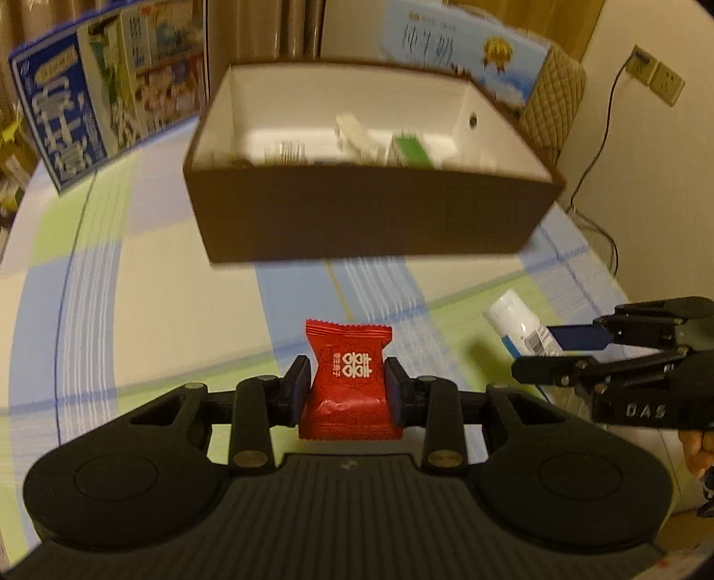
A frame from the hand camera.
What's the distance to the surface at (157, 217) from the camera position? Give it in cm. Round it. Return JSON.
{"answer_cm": 33}
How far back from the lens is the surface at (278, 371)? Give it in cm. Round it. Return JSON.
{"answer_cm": 26}
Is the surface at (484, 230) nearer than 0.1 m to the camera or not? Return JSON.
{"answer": false}
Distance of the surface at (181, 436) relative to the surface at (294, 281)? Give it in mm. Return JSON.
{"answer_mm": 245}
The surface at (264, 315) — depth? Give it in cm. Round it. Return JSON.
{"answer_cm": 28}
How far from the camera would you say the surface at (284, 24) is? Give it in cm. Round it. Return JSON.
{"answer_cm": 99}
